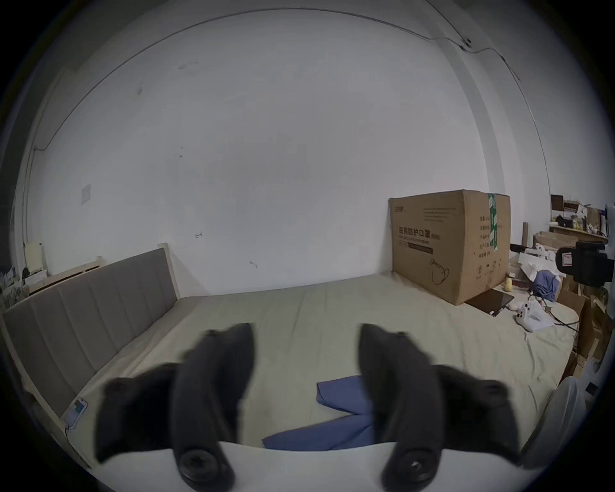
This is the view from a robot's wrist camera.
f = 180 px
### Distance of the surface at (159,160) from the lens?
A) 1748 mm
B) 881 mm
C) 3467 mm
B

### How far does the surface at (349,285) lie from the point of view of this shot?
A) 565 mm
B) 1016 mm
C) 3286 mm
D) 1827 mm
B

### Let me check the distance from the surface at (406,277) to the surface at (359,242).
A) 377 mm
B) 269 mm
A

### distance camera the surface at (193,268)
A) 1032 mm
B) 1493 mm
A

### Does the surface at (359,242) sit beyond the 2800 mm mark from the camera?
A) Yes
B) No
B

